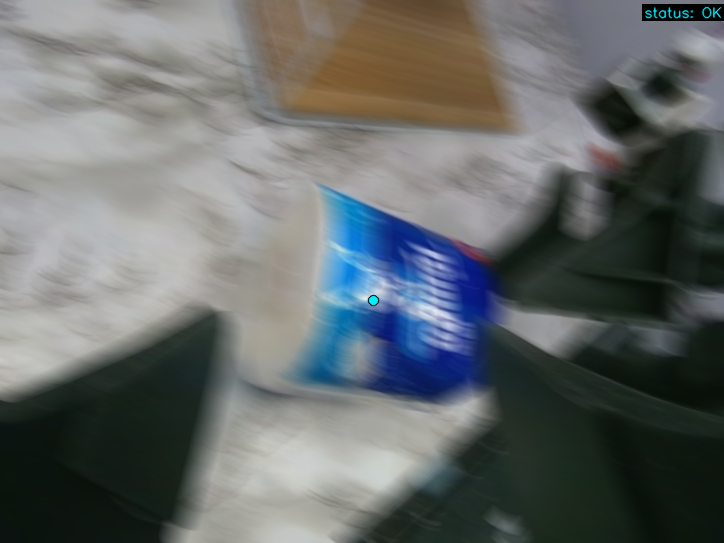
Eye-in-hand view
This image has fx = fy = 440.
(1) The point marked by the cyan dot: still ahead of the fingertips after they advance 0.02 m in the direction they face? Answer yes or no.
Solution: Yes
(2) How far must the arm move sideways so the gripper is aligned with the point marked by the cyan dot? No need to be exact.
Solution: Right 0.01 m
